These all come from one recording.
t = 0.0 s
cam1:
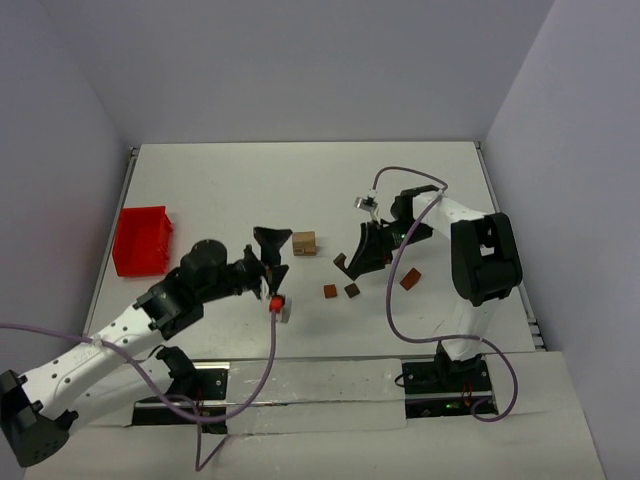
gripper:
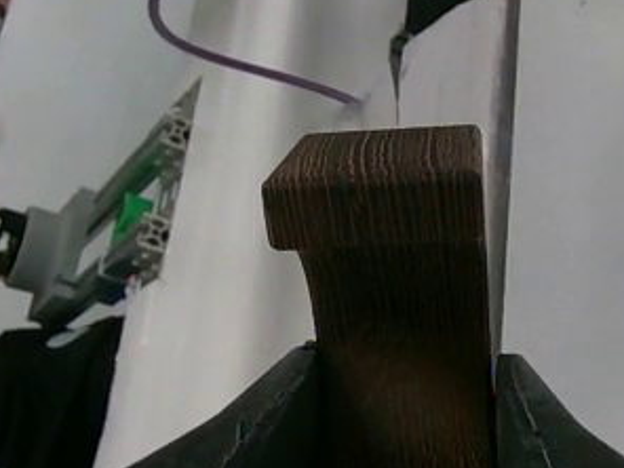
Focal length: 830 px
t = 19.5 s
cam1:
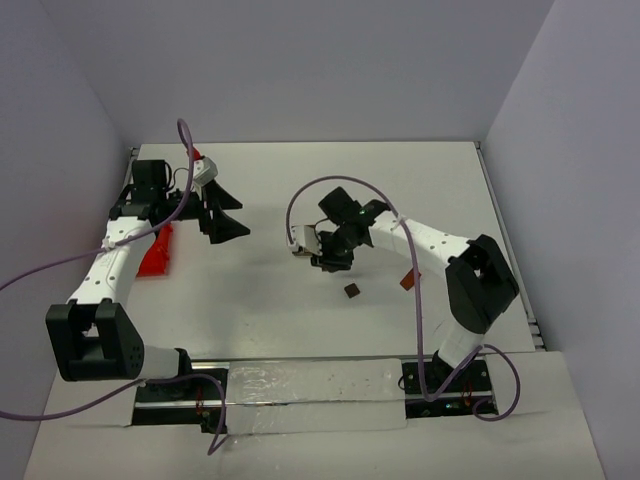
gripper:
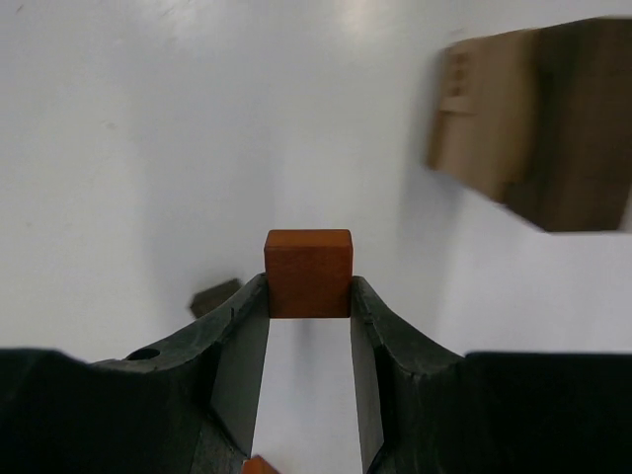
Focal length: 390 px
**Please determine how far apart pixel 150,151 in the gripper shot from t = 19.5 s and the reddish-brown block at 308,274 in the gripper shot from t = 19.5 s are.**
13.1 centimetres

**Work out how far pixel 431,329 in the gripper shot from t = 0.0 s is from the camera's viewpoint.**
13.2 centimetres

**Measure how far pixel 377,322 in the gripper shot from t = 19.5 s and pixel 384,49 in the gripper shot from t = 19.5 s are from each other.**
15.8 centimetres

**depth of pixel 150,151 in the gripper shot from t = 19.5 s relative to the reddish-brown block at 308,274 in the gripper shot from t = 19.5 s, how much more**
7.9 centimetres

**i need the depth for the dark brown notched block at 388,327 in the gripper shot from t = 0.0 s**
13.3 centimetres

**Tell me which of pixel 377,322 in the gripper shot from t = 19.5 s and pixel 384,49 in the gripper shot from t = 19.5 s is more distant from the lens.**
pixel 384,49 in the gripper shot from t = 19.5 s

